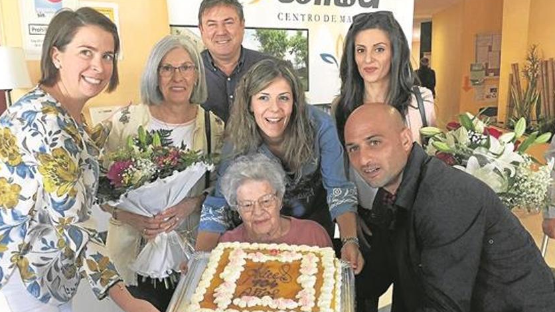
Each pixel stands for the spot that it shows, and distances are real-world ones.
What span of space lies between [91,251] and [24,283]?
191mm

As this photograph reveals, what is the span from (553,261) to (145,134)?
358 centimetres

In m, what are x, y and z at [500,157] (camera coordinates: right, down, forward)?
(0.79, 0.01, 1.77)

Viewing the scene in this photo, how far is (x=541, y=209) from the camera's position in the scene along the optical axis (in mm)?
1835

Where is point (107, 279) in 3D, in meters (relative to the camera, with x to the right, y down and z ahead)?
(-0.51, 0.37, 1.49)

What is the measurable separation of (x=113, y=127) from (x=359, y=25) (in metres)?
1.20

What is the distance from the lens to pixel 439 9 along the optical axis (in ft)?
39.3

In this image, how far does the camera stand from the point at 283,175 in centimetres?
188

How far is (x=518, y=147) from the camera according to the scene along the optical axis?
73.5 inches

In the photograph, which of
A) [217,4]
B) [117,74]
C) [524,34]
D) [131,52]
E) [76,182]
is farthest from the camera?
[524,34]

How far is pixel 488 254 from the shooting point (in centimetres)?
149

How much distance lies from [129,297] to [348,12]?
138 inches

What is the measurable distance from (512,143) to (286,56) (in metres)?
2.56

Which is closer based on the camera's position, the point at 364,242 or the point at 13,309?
the point at 13,309

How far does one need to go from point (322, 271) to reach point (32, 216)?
83 centimetres

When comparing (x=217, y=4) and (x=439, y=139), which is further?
(x=217, y=4)

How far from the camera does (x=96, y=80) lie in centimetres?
152

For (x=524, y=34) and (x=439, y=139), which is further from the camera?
(x=524, y=34)

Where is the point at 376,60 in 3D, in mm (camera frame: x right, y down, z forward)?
(457, -442, 2302)

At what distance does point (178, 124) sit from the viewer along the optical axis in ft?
6.98

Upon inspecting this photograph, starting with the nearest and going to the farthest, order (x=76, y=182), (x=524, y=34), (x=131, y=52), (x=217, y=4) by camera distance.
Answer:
(x=76, y=182)
(x=217, y=4)
(x=131, y=52)
(x=524, y=34)

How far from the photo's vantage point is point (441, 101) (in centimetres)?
1262

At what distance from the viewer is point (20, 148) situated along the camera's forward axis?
1282mm
